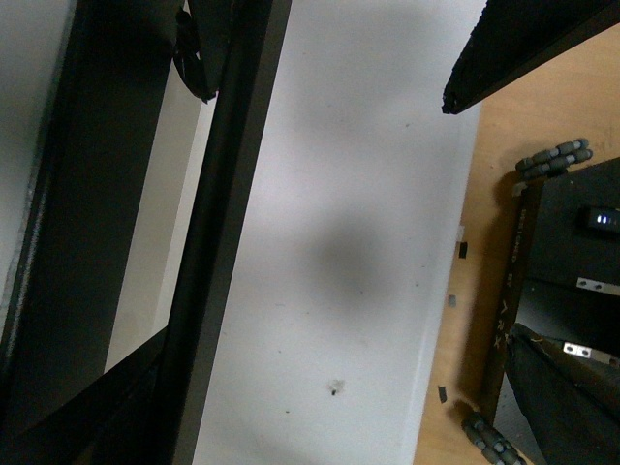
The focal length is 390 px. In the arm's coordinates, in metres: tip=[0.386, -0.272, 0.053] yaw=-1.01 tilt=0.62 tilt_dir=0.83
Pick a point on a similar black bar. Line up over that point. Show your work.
Similar black bar: pixel (224, 194)
Where the gripper would land: (361, 291)
Offset right in the image ≈ -0.020 m
Offset up in the image ≈ 0.027 m
Image right, in the arm's axes = (cos(yaw), sin(yaw)) = (cos(-1.01), sin(-1.01)) = (0.532, -0.847)
Image up, in the arm's axes = (-sin(yaw), cos(yaw)) = (0.847, 0.532)
Move = offset right × image right + offset up × image up = -0.020 × (0.532, -0.847) + 0.027 × (0.847, 0.532) = (0.012, 0.031) m
Goal = tip + move = (0.386, -0.272) + (0.012, 0.031) = (0.398, -0.241) m
Distance to move = √(0.012² + 0.031²) = 0.033 m
Lined up already (within 0.02 m)? 0.033 ≥ 0.02, so no
